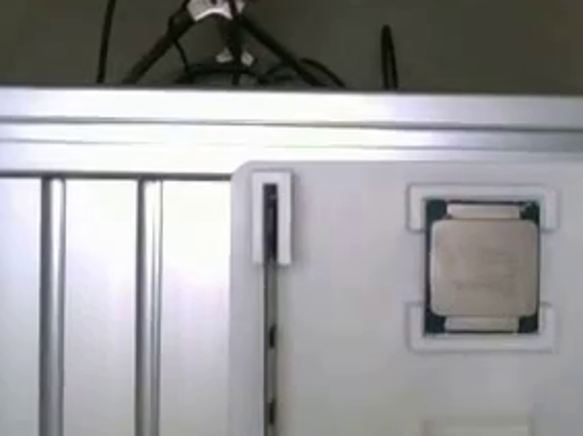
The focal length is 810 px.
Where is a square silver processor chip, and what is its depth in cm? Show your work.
Position in the image: (483, 286)
Edges: (483, 202), (483, 332)
Size in pixels = 332 - 202 = 130 px
Physical size: about 5.0 cm
Depth = focal length * physical size / size in pixels = 810 * 5.0 / 130 = 31.2 cm
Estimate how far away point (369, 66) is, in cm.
118.0
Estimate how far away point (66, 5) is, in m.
1.172
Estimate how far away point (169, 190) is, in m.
0.331
